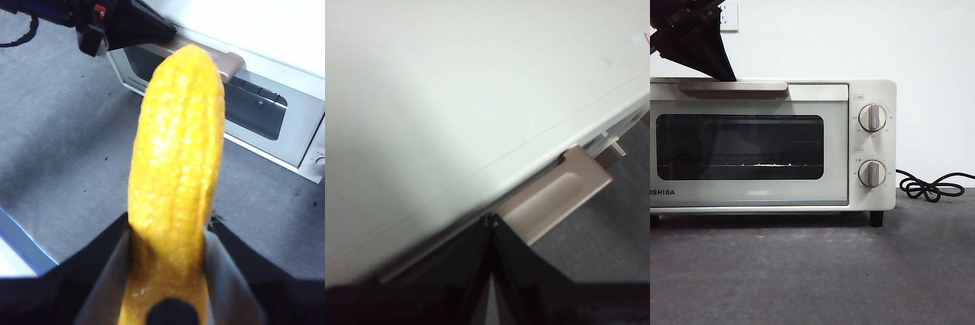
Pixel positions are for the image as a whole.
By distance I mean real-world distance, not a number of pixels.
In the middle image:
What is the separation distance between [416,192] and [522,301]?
79 millimetres

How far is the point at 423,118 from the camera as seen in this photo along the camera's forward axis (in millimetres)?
149

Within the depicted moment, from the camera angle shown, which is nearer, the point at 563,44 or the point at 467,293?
the point at 467,293

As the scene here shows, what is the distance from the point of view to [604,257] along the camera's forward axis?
13.80 inches

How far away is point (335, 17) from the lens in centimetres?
16.6

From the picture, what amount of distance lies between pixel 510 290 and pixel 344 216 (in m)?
0.08

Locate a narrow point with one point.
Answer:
(489, 224)

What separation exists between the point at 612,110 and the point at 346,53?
144 millimetres

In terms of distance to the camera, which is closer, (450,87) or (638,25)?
(450,87)

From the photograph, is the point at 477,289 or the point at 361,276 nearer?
the point at 477,289

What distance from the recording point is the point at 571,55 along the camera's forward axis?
18.3 centimetres

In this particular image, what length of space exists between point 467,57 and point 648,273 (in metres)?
0.32

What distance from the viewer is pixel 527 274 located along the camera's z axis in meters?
0.08

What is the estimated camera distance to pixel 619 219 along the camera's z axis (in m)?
0.38

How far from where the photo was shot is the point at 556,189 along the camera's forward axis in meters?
0.15

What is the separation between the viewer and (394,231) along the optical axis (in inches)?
4.96

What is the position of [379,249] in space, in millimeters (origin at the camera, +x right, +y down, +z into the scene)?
(-43, 34, 123)

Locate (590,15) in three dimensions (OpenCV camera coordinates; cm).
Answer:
(6.8, -9.7, 20.2)
